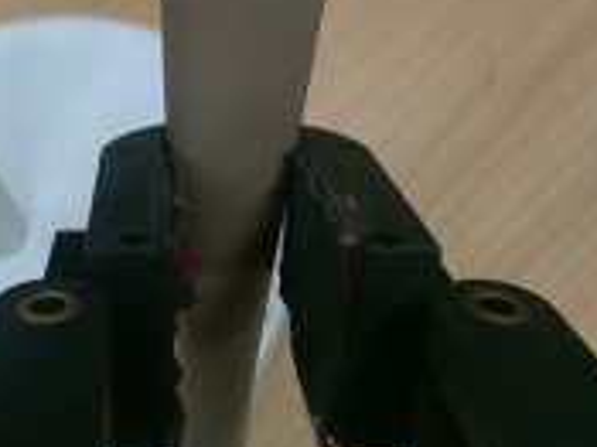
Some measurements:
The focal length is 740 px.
Compared with pixel column 151, row 322, is pixel column 8, row 110 farther from the camera? (Y/N) -> Y
The pale utensil located at column 250, row 15 — depth? (in centimeters) -> approx. 7.9 centimeters
distance camera pixel column 69, row 87
(in centimeters) -> approx. 28.5 centimeters
Find which of pixel column 462, row 93 and pixel column 588, row 435 lies farther from the camera. -> pixel column 462, row 93
I want to know how far pixel column 585, row 11 is from the camera. (in centimeters) -> approx. 30.9 centimeters
Can you tell how far pixel column 35, row 35 is from the camera? (in centimeters) -> approx. 29.7 centimeters
Not the pixel distance, the real one: how far is pixel column 35, row 35 from the pale utensil located at column 250, row 15? (in centimeters) -> approx. 24.9 centimeters
How far is pixel column 588, row 435 to pixel column 585, row 11? (in centimeters) -> approx. 28.2 centimeters
